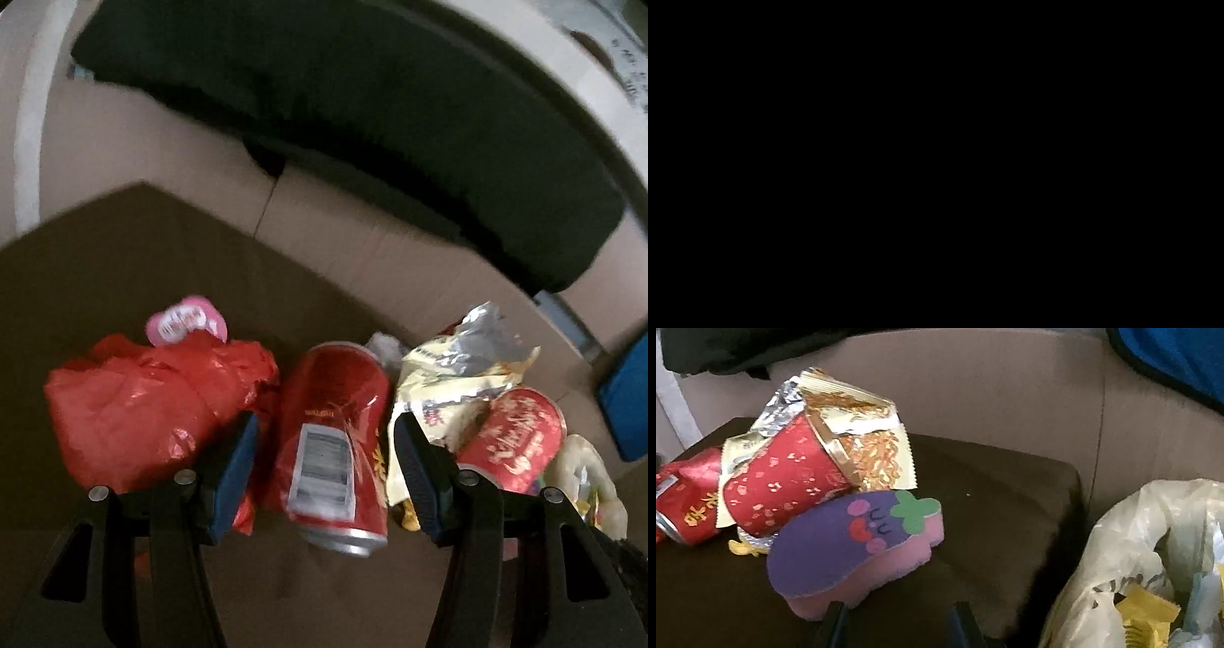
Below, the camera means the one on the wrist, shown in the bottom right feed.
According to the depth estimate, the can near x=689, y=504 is 254 millimeters from the camera.
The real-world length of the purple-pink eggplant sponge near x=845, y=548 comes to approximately 107 millimeters.
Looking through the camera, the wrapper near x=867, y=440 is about 248 millimeters away.
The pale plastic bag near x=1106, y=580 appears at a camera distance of 138 millimeters.
